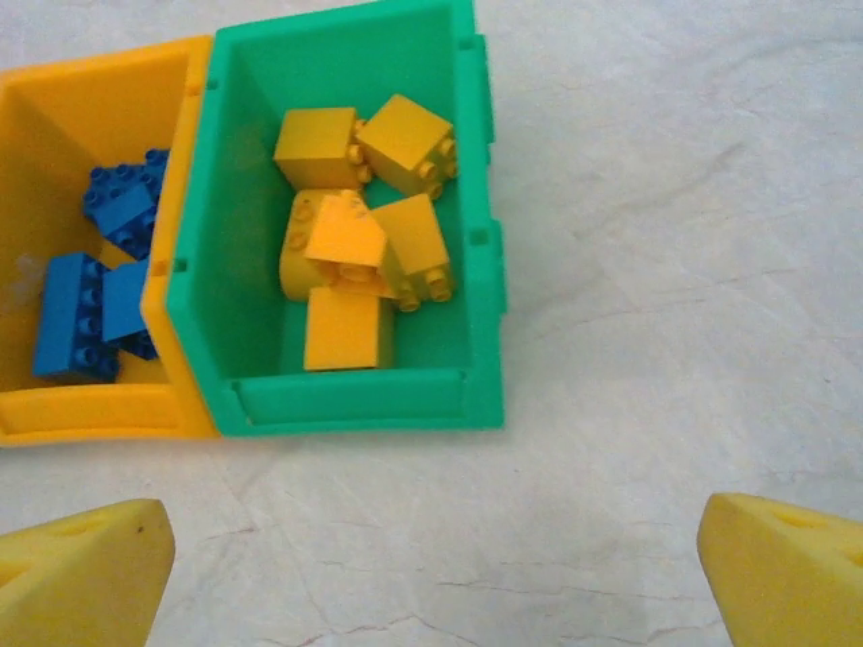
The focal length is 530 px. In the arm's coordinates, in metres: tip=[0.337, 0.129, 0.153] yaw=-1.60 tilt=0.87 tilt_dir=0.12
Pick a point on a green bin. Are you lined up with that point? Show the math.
Green bin: at (351, 398)
Spot straight below the gripper: (494, 537)
Gap right in the picture ≈ -0.049 m
Gap up in the picture ≈ 0.051 m
Picture right, in the arm's axes = (cos(yaw), sin(yaw)) = (cos(-1.60), sin(-1.60)) = (-0.029, -1.000)
Picture up, in the arm's axes = (-sin(yaw), cos(yaw)) = (1.000, -0.029)
Move = gap right × picture right + gap up × picture up = -0.049 × (-0.029, -1.000) + 0.051 × (1.000, -0.029) = (0.052, 0.048) m
New position = tip + move = (0.337, 0.129) + (0.052, 0.048) = (0.389, 0.177) m
Distance to move = √(0.052² + 0.048²) = 0.071 m
Lined up (within 0.02 m)? 0.071 ≥ 0.02, so no
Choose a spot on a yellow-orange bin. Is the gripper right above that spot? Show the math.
Yellow-orange bin: at (81, 108)
Spot straight below the gripper: (494, 537)
Gap right in the picture ≈ -0.196 m
Gap up in the picture ≈ 0.208 m
Picture right, in the arm's axes = (cos(yaw), sin(yaw)) = (cos(-1.60), sin(-1.60)) = (-0.029, -1.000)
Picture up, in the arm's axes = (-sin(yaw), cos(yaw)) = (1.000, -0.029)
Move = gap right × picture right + gap up × picture up = -0.196 × (-0.029, -1.000) + 0.208 × (1.000, -0.029) = (0.214, 0.190) m
New position = tip + move = (0.337, 0.129) + (0.214, 0.190) = (0.551, 0.319) m
Distance to move = √(0.214² + 0.190²) = 0.286 m
Lined up (within 0.02 m)? 0.286 ≥ 0.02, so no
